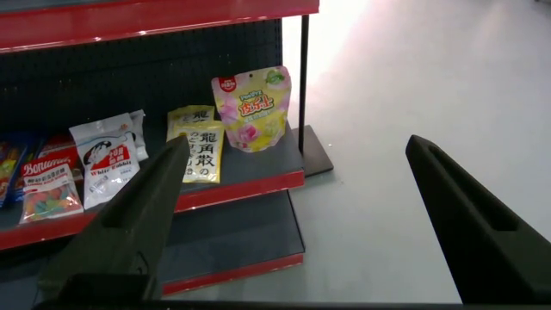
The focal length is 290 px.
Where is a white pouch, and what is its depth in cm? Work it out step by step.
Pixel: (104, 139)
Edges: (84, 165), (136, 155)
Apparent size = √((136 − 84)² + (165 − 155)²) = 53 px
Actual size ≈ 11.8 cm
Depth = focal length × actual size / apparent size = 290 × 11.8 / 53 = 64.6 cm
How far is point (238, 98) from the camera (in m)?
0.62
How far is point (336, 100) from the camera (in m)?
1.68
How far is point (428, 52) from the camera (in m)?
1.97
